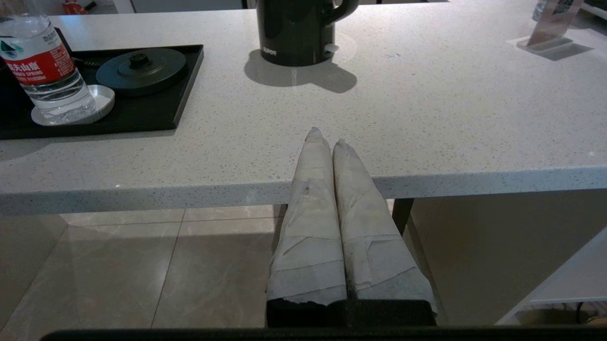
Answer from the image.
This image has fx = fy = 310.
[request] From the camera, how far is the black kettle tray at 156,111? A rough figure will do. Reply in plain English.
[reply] About 419 millimeters.
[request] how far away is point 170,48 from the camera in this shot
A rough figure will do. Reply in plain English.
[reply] The depth is 553 millimeters.
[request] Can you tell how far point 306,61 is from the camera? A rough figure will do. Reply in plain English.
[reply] I'd say 508 millimeters.
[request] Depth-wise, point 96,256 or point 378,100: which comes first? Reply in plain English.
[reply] Point 378,100 is closest.
